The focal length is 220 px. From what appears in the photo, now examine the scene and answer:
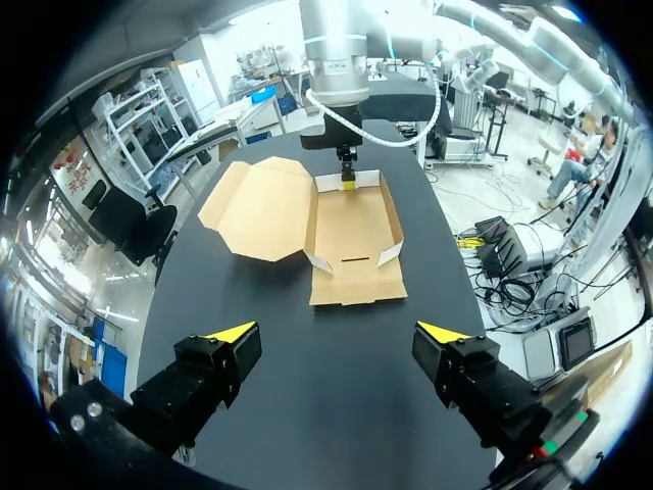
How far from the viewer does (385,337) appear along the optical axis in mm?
280

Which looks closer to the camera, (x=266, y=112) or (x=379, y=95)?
(x=379, y=95)

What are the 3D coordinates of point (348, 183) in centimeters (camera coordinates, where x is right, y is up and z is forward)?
(2.5, 14.6, 43.6)

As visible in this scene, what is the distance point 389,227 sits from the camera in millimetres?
389

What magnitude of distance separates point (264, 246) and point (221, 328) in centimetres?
17.0

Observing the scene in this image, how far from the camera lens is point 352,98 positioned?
0.887 ft

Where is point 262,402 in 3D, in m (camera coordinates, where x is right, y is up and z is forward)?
(-0.108, -0.220, 0.246)

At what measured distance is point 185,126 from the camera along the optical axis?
2.359 meters

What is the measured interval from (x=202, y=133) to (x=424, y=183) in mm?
1548

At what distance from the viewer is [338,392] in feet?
0.805

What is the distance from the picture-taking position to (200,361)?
0.207 ft

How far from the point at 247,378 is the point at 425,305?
0.295m

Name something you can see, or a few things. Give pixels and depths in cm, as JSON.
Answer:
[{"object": "box", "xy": [352, 240], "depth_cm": 38.7}]

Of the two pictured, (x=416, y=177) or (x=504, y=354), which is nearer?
(x=416, y=177)

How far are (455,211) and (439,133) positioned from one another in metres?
0.554

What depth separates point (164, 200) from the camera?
86.07 inches

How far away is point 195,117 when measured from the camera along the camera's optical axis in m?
2.402

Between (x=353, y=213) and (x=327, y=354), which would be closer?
(x=327, y=354)
